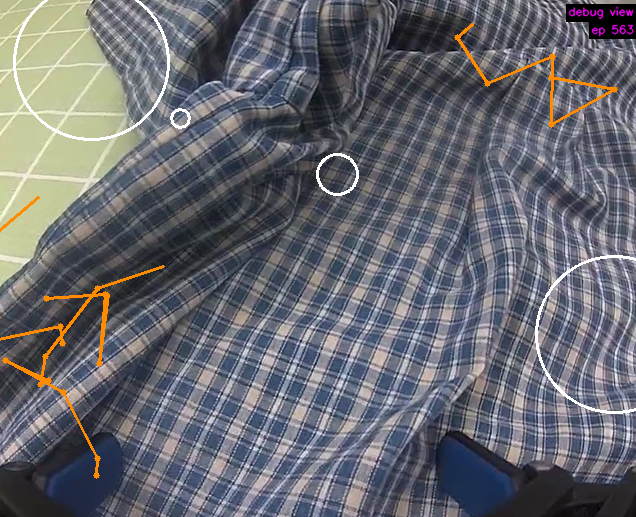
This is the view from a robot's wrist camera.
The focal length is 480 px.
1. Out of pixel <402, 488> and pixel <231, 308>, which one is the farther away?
pixel <231, 308>
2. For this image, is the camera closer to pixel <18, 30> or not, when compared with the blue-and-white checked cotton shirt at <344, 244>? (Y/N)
N
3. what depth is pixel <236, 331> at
16.6cm
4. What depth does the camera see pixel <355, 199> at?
20.2cm
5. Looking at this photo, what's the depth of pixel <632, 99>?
27.5cm
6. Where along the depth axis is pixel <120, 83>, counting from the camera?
25.0cm
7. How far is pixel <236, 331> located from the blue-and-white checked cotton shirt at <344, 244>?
5.6cm
